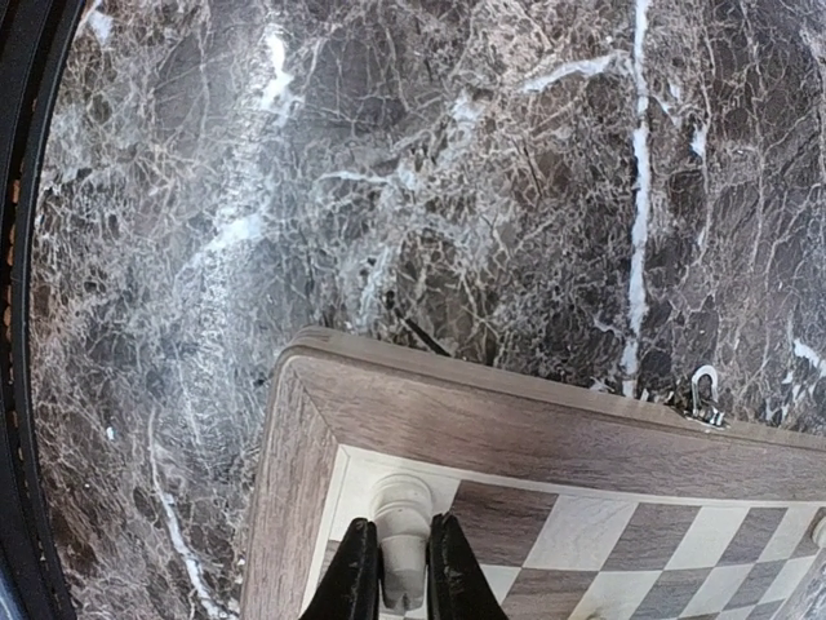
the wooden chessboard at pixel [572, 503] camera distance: 0.115 m.
